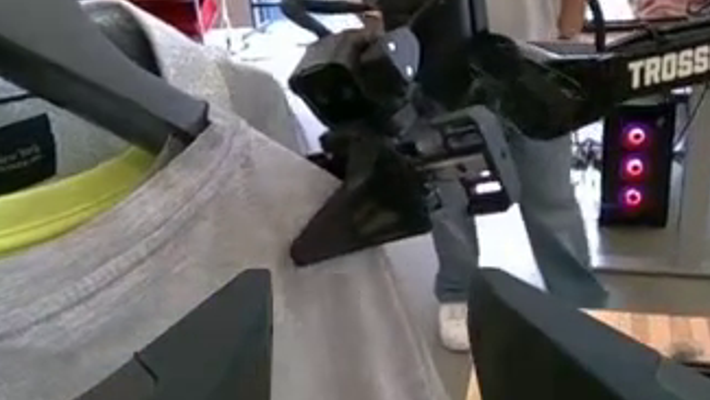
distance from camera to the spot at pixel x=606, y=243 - 104.4 inches
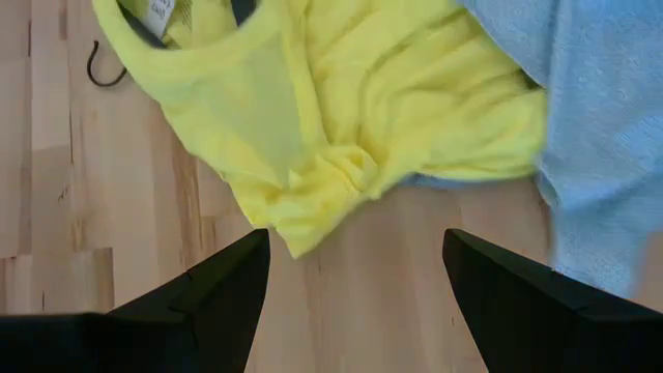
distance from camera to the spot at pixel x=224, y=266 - 3.0 inches
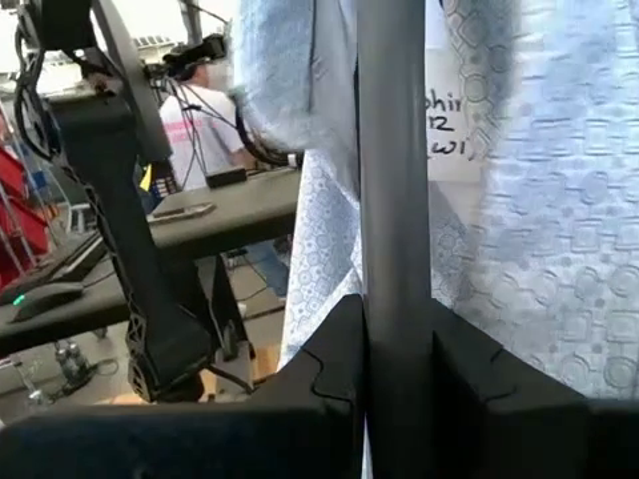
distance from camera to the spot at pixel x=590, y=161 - 5.1 inches
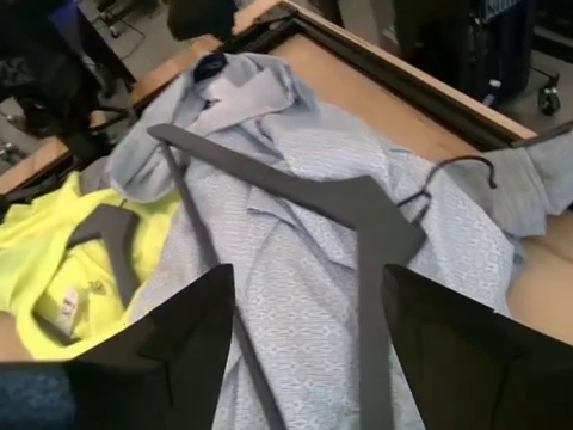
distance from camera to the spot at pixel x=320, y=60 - 20.8 inches
